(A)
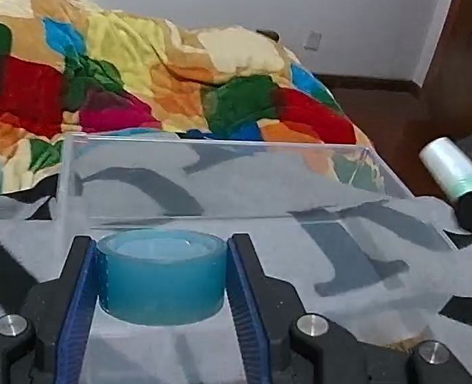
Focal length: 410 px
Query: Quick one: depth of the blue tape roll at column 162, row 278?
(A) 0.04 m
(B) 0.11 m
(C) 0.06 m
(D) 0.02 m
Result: B
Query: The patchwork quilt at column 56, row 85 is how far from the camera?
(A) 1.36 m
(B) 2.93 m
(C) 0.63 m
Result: C
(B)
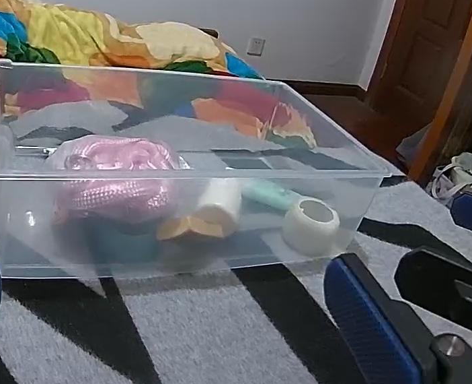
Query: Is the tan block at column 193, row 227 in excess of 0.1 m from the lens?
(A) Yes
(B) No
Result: A
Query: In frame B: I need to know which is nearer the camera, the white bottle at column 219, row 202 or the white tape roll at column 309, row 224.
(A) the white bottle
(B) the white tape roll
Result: A
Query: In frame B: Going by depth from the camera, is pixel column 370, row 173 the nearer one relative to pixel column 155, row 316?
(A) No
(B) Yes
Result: A
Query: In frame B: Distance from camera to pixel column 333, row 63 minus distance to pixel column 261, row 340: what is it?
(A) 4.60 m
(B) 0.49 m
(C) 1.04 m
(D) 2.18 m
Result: D
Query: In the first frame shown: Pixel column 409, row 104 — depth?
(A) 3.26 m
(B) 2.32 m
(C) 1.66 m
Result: B
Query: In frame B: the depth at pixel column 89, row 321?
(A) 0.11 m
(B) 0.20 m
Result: B
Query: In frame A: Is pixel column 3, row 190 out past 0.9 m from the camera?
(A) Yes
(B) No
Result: B
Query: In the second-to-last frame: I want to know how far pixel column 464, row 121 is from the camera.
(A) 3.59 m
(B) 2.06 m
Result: B
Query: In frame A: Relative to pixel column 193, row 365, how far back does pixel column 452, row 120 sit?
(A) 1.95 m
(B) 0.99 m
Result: A
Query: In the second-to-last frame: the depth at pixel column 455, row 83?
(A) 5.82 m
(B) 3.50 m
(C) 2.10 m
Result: C
